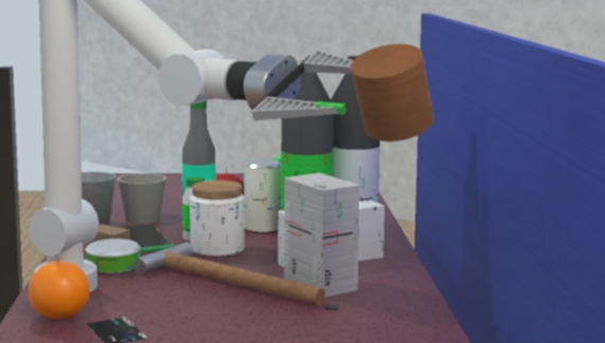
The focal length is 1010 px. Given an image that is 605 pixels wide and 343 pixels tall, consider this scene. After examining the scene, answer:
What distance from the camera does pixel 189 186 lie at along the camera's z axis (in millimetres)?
1708

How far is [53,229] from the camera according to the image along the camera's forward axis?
1.399m

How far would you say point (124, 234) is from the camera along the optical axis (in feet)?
5.342

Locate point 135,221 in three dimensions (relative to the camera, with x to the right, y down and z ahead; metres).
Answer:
(-0.303, 0.090, 1.820)

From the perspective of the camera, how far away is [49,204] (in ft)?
4.625

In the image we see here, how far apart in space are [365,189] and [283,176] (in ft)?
0.483

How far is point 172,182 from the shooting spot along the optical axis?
2168 mm

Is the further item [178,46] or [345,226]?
[345,226]

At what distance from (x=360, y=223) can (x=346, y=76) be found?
27.2cm

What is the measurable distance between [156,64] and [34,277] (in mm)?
324

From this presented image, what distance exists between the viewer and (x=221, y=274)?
148.9cm

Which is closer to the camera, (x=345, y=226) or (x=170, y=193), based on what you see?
(x=345, y=226)

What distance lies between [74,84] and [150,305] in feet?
1.066

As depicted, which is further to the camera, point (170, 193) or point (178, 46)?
point (170, 193)

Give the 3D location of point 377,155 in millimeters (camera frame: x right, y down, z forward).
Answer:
(129, -27, 1742)

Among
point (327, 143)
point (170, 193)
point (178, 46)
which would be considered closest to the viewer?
point (178, 46)

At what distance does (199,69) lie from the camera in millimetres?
1281

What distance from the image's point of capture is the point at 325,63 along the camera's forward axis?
1.259 m

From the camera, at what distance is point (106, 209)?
1767 millimetres

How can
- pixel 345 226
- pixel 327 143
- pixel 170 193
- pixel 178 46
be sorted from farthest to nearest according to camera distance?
pixel 170 193 → pixel 327 143 → pixel 345 226 → pixel 178 46

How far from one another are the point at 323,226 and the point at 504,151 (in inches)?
12.77

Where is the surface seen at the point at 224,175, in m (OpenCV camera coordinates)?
(-0.148, 0.008, 1.906)

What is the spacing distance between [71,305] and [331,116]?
0.572 meters
